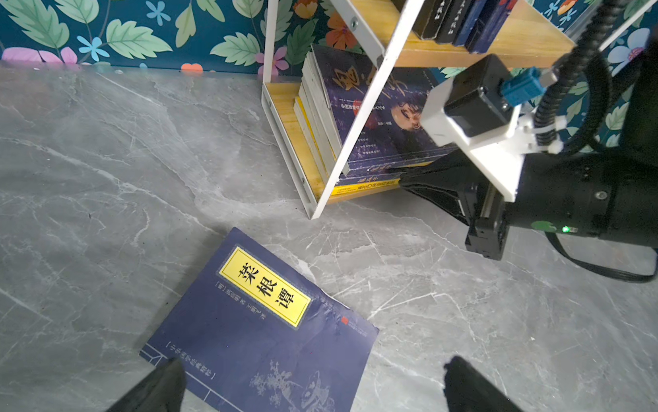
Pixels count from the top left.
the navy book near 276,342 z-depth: 244 millimetres.
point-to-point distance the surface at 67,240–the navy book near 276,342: 221 millimetres.
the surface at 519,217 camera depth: 220 millimetres.
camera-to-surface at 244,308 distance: 248 millimetres.
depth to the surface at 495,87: 162 millimetres.
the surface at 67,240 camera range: 243 millimetres.
